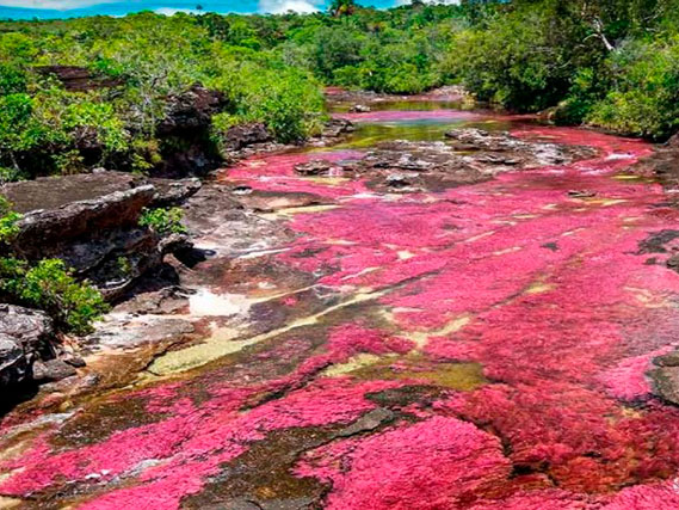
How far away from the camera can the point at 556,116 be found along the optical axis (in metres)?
55.4

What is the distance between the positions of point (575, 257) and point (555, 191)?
416 inches

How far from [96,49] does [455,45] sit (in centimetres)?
4591

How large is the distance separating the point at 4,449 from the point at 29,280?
4.84 meters

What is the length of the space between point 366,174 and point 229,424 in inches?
980

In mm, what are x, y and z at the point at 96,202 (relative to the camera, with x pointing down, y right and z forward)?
(-1307, -6058, 15521)

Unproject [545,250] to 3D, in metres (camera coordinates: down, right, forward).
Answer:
(-0.14, 6.22, 19.15)

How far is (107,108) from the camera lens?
24.8 metres

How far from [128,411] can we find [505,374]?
6742mm

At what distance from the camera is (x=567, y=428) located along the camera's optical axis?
9741 millimetres

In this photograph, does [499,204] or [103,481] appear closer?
[103,481]

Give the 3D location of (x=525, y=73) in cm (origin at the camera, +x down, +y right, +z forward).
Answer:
(-1670, 1712, 5843)

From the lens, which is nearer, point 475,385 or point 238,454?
point 238,454

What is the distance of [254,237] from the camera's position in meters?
22.0

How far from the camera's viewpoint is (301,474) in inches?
342

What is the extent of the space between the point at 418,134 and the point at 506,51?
17.9 m

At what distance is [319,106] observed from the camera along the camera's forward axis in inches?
2234

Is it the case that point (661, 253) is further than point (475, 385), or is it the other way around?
point (661, 253)

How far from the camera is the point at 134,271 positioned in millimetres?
16414

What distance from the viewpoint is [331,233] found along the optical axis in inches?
878

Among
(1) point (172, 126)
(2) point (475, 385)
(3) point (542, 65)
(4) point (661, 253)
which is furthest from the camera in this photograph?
(3) point (542, 65)

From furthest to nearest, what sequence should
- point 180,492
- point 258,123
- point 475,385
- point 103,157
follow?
point 258,123 → point 103,157 → point 475,385 → point 180,492

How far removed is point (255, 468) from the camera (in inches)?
348
